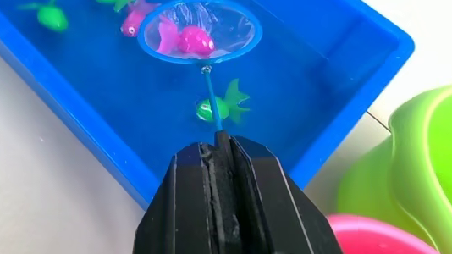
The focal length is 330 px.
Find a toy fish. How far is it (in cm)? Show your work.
Pixel: (194, 41)
Edge pixels: (160, 34), (212, 38)
Size in pixels = sqrt((212 - 160)^2 + (38 - 34)^2) = 52 px
Real size ≈ 3.1 cm
Depth = focal length * real size / size in pixels = 330 * 3.1 / 52 = 19.7 cm
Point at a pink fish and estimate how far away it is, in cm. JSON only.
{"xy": [140, 8], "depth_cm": 25.1}
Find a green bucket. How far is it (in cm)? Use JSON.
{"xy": [407, 184], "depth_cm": 16.2}
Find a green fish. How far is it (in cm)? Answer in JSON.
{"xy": [228, 106], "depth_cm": 23.4}
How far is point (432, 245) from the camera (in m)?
0.148
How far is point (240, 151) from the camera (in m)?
0.078
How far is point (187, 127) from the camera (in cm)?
22.4
